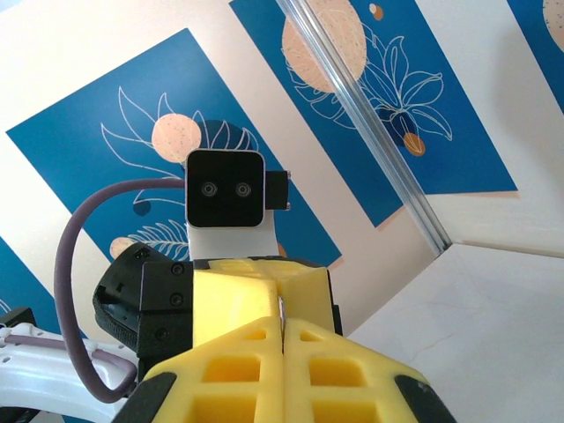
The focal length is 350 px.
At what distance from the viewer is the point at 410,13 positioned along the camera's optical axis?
1.852 feet

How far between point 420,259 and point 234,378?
0.90 meters

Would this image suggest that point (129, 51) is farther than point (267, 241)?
Yes

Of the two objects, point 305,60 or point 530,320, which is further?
point 305,60

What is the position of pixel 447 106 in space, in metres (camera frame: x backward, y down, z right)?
(-0.619, -0.189, 0.300)

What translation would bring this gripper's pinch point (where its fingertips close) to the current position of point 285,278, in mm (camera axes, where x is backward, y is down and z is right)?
(-11, -14, 0)

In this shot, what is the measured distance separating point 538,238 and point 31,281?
958 millimetres

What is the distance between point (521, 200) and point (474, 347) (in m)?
0.27

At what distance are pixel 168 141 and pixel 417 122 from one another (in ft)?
1.70

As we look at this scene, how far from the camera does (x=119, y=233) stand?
0.70 meters

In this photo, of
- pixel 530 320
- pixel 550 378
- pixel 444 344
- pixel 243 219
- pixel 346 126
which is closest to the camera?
pixel 243 219

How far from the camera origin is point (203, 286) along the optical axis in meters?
0.12

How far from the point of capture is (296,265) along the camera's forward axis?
142 millimetres

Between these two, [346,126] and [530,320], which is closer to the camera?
[530,320]

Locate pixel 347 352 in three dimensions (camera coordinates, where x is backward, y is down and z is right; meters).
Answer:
(-0.072, 0.029, 0.014)

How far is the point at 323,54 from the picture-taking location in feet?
2.58

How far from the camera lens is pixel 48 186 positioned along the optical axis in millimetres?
669

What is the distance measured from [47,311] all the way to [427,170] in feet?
2.77

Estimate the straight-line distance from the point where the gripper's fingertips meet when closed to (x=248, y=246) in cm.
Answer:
9.9

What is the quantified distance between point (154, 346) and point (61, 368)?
19.6cm

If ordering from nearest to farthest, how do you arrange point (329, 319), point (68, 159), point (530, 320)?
point (329, 319), point (530, 320), point (68, 159)

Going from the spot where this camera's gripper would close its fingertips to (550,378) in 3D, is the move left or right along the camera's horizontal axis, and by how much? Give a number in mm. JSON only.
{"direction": "right", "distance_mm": 337}

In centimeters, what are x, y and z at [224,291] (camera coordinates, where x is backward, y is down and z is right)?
(-10.9, 2.5, -1.8)

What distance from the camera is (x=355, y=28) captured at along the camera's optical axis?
0.69 m

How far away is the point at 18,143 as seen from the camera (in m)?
0.66

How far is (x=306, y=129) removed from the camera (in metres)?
0.80

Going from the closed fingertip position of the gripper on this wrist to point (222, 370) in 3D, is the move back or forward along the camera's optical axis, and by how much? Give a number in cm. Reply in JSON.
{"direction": "back", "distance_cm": 2.2}
